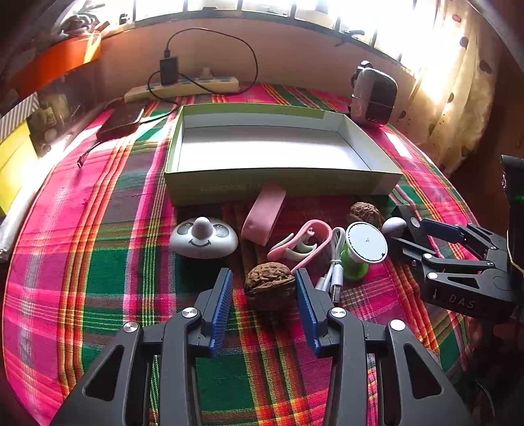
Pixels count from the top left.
camera to the dark power bank near <121, 121> distance pls
Measure in inches. -> 9.1 in.
What's the actual width across the white smiley dome near <203, 238> in inches? -> 1.0 in.
narrower than 0.3 in, the pink case near <264, 218>? -> Nope.
Which is further off, the black charger near <169, 70> or the empty green-and-white box near <282, 187>? -> The black charger.
The pink clip near <305, 242> and the brown walnut near <270, 285>: which is further from the camera? -> The pink clip.
The white smiley dome near <203, 238> — depth in inches? -> 4.7 in.
